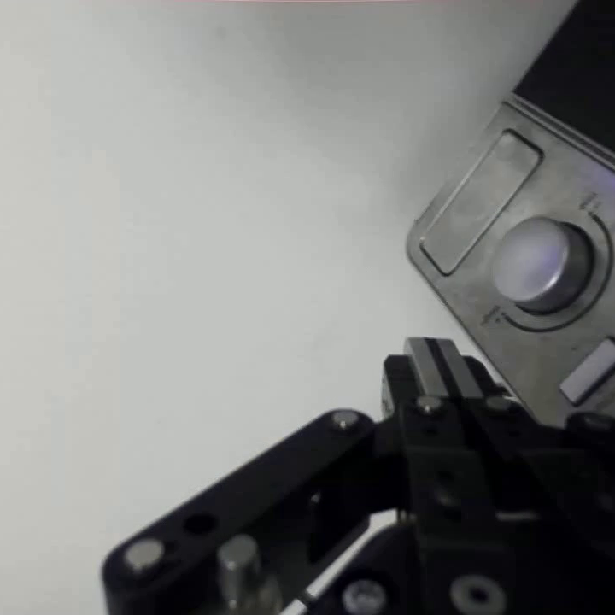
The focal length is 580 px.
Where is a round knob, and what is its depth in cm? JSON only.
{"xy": [534, 264], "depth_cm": 19.5}
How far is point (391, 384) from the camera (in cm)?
14.3
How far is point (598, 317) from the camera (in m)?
0.182
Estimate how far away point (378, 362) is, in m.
0.331
